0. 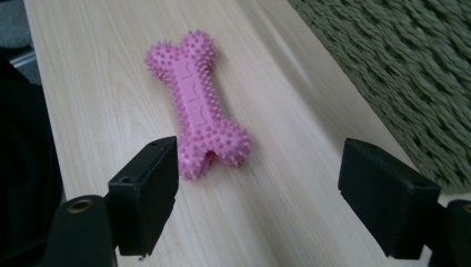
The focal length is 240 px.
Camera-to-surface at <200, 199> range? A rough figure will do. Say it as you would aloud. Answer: Eighteen centimetres
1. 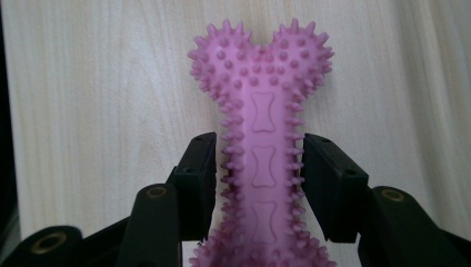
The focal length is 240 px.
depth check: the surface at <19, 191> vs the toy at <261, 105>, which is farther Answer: The surface at <19, 191>
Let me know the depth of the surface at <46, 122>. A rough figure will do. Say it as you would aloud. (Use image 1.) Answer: Twelve centimetres
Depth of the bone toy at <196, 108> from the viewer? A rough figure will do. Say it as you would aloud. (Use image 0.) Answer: Seventeen centimetres
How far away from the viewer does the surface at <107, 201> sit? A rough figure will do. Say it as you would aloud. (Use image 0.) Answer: Seven centimetres
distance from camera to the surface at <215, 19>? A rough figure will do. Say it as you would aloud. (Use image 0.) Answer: Twenty-three centimetres
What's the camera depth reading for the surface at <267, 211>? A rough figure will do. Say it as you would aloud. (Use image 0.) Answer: Seventeen centimetres
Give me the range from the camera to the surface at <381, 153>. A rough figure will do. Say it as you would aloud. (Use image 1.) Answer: Twelve centimetres
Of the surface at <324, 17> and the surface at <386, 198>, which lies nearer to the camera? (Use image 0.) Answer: The surface at <386, 198>
